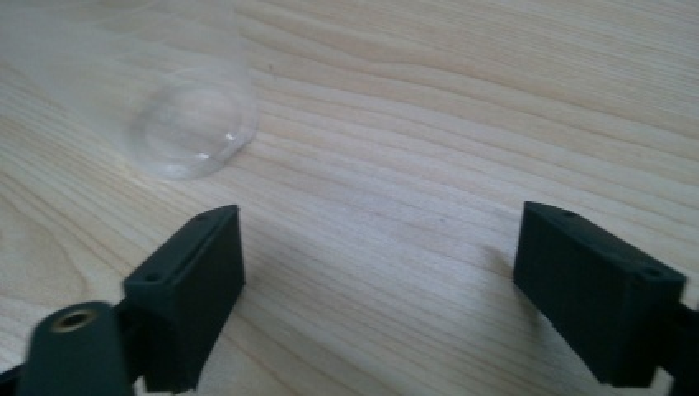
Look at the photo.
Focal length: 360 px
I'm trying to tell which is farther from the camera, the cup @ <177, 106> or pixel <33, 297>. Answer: cup @ <177, 106>
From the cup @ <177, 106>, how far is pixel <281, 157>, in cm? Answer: 5
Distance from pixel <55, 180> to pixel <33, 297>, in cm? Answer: 4
